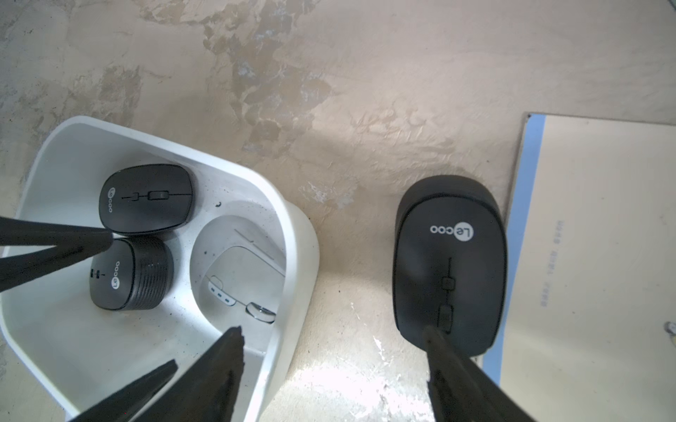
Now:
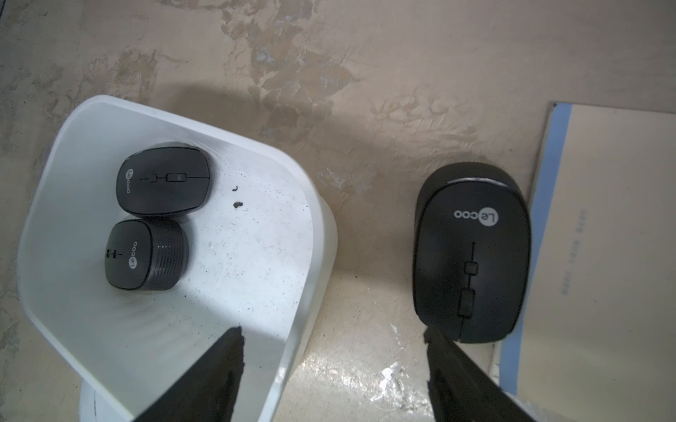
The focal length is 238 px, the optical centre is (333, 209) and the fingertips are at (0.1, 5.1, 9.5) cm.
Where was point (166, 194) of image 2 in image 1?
[148, 212]
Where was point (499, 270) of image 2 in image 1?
[475, 285]
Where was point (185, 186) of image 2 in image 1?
[167, 203]
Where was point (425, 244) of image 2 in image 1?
[403, 259]
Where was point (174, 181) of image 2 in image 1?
[156, 199]
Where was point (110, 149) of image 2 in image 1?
[92, 168]
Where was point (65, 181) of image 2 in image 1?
[46, 201]
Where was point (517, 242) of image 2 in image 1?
[492, 258]
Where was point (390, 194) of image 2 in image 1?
[371, 208]
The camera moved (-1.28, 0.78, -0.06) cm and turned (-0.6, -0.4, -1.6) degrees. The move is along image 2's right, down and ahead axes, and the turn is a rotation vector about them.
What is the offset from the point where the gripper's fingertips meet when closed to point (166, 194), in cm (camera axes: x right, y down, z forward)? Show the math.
In image 1: (148, 212)
Lens distortion: small
Corrected for the turn = (148, 212) rotated by (0.6, 0.4, 1.6) degrees = (151, 204)
Parallax in x = 151 - 166 = -15 px
Pixels from centre = 151 - 333 = -182 px
Depth = (focal length * move right - pixels from centre * move ahead) / parallax = (238 * (-1.28) - (-182) * (-0.06)) / (-15) = (-304.64 - 10.92) / (-15) = -315.56 / (-15) = 21.0 cm
Right of the camera ≈ -14.8 cm
Down from the camera ≈ -1.2 cm
Offset = (right, down, depth) - fingertips = (-14.8, -1.2, 21.0) - (0.1, 5.1, 9.5) = (-14.9, -6.3, 11.5) cm
Is that point where the fingertips would close? no
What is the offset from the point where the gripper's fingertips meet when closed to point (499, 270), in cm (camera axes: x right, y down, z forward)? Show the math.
In image 1: (475, 285)
Lens distortion: small
Corrected for the turn = (475, 285) rotated by (0.6, 0.4, 1.6) degrees = (475, 287)
Parallax in x = 475 - 499 = -24 px
Pixels from centre = 475 - 333 = 142 px
Depth = (focal length * move right - pixels from centre * move ahead) / parallax = (238 * (-1.28) - 142 * (-0.06)) / (-24) = (-304.64 - (-8.52)) / (-24) = -296.12 / (-24) = 12.3 cm
Right of the camera ≈ 8.6 cm
Down from the camera ≈ 3.0 cm
Offset = (right, down, depth) - fingertips = (8.6, 3.0, 12.3) - (0.1, 5.1, 9.5) = (8.5, -2.1, 2.8) cm
Is that point where the fingertips would close? no
